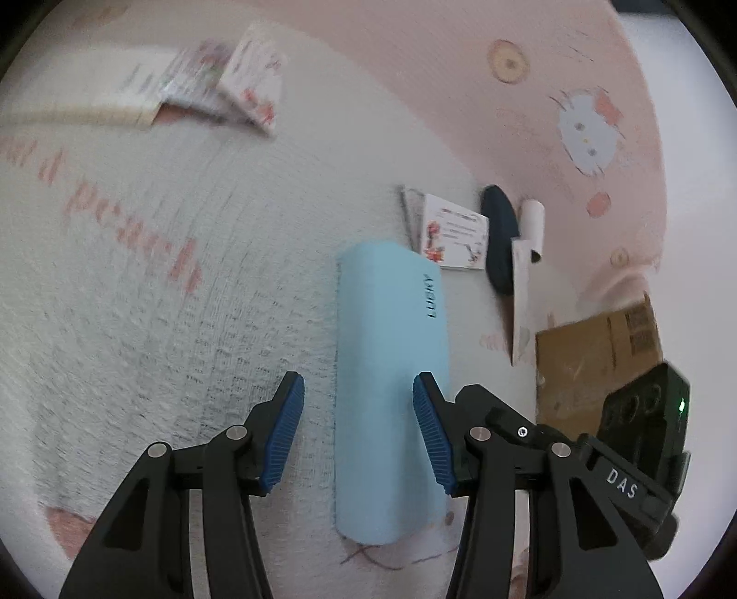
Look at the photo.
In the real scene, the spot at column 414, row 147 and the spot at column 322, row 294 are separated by 20.7 centimeters, point to point.
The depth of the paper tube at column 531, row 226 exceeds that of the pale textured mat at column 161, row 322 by 27.8 centimeters.
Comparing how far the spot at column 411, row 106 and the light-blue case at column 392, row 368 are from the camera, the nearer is the light-blue case at column 392, row 368.
